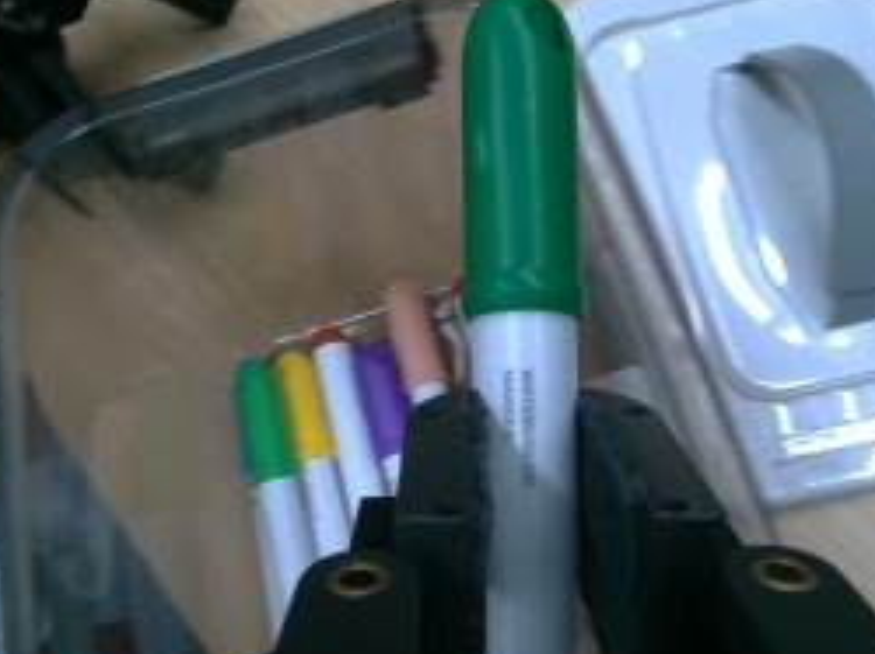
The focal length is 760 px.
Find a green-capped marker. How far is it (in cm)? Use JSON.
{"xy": [523, 274], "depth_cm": 9.9}
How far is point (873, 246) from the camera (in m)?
0.265
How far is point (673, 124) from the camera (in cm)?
31.6
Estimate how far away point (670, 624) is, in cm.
7.5
